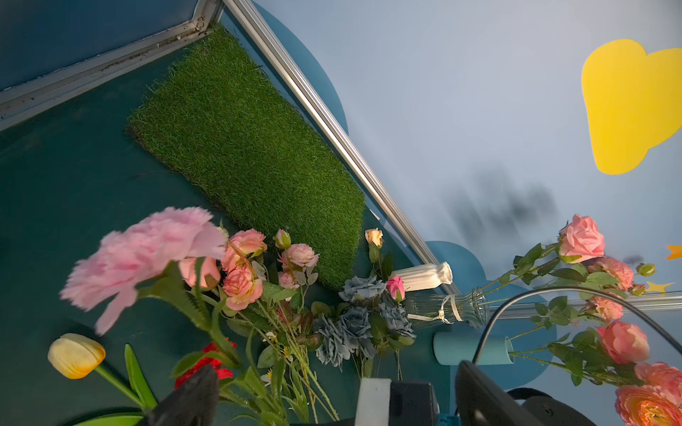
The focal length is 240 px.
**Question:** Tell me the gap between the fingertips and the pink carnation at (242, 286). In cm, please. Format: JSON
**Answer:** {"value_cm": 26.1}

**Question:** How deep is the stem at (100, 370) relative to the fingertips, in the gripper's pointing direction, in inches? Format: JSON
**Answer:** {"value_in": 4.0}

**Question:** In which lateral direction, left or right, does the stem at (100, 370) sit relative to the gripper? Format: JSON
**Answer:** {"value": "left"}

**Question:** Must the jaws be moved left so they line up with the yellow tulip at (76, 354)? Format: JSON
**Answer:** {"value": true}

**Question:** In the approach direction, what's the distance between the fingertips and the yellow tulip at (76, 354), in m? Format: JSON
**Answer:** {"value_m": 0.099}

